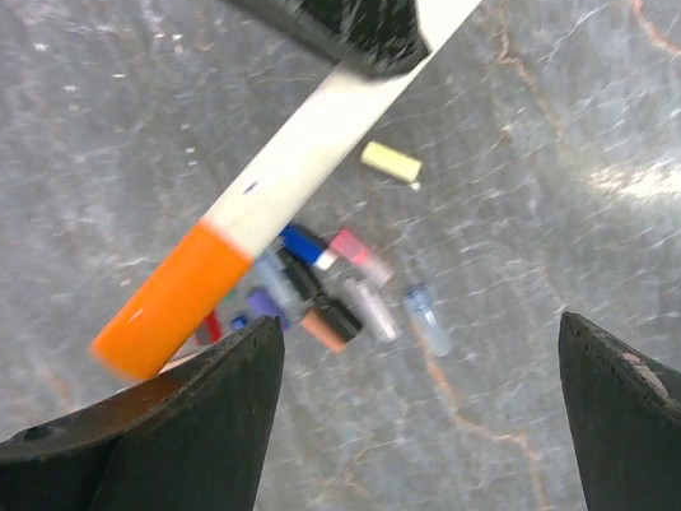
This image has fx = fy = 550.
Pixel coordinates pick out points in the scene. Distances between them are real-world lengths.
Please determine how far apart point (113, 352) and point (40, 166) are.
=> 30.5 centimeters.
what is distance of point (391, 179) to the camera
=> 30.5 centimeters.
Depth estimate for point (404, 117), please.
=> 29.2 centimeters.
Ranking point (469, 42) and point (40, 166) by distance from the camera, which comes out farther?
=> Point (40, 166).
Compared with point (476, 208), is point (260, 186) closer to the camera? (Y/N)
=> Y.
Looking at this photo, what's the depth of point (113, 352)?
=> 10.5 centimeters.
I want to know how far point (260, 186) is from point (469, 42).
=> 20.6 centimeters.
